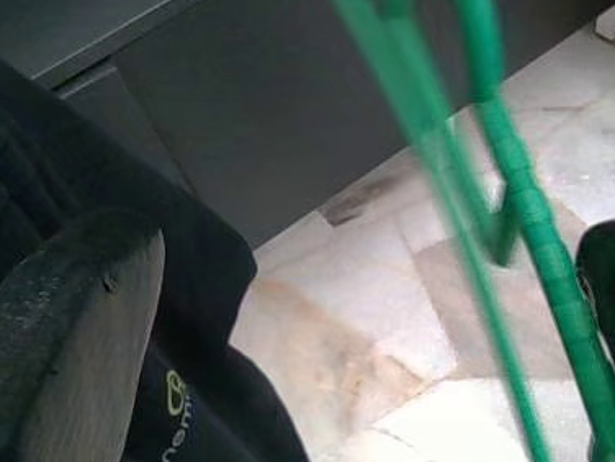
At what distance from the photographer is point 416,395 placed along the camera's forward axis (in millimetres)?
832

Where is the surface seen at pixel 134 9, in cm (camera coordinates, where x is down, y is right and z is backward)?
(-15.8, -12.2, -48.0)

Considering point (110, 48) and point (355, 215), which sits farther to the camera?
point (355, 215)

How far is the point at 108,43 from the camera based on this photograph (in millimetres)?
468

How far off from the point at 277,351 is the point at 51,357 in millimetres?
852

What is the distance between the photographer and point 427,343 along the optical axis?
0.860m

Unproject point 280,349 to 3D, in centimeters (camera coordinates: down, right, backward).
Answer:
(15.8, -3.3, -90.3)

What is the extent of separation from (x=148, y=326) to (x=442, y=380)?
0.782 metres

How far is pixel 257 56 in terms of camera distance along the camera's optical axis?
20.88 inches

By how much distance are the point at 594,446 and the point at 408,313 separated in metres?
0.809

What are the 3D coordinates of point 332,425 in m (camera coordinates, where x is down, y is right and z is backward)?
(0.239, 0.034, -0.839)

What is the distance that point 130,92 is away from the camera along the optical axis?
0.491m

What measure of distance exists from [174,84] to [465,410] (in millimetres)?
530

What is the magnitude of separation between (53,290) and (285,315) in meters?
0.862

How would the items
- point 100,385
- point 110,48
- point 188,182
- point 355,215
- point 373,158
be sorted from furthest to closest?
point 355,215, point 373,158, point 188,182, point 110,48, point 100,385

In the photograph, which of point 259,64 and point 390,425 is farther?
point 390,425

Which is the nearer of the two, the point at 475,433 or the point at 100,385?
the point at 100,385

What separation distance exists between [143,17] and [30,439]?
0.455 m

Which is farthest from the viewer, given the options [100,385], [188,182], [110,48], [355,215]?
[355,215]

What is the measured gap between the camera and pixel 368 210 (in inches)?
38.53

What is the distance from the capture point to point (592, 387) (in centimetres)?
8.6

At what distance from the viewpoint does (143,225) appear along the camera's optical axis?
0.094 m

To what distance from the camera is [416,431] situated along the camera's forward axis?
0.811m
